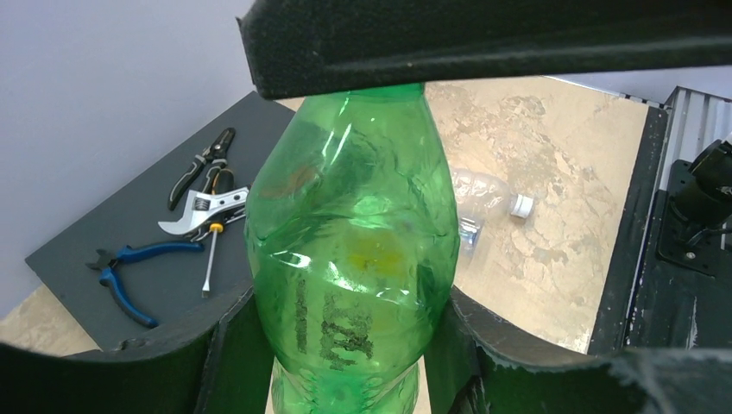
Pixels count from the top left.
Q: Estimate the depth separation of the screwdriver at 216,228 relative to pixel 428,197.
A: approx. 41 centimetres
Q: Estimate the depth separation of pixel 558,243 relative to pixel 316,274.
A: approx. 44 centimetres
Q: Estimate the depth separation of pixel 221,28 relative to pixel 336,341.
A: approx. 55 centimetres
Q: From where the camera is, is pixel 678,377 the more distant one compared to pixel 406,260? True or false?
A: false
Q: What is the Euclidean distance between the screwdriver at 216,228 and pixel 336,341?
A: approx. 46 centimetres
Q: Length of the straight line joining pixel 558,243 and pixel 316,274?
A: approx. 52 centimetres
